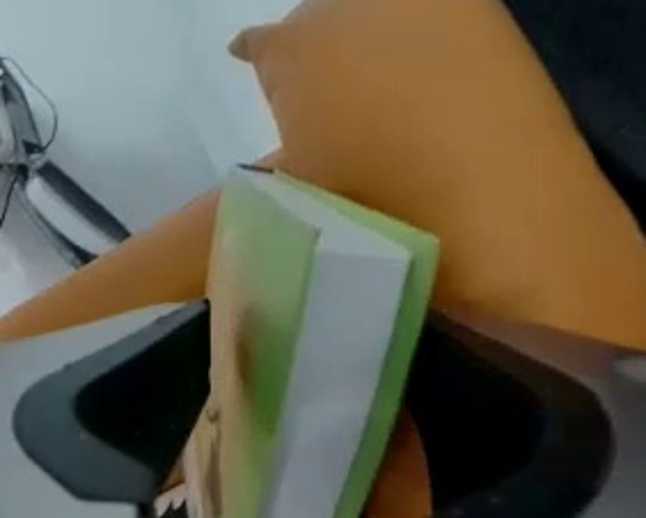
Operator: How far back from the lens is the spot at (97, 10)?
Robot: 120.3 cm.
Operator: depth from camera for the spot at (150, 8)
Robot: 120.4 cm, roughly.
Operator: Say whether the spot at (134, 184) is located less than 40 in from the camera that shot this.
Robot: No
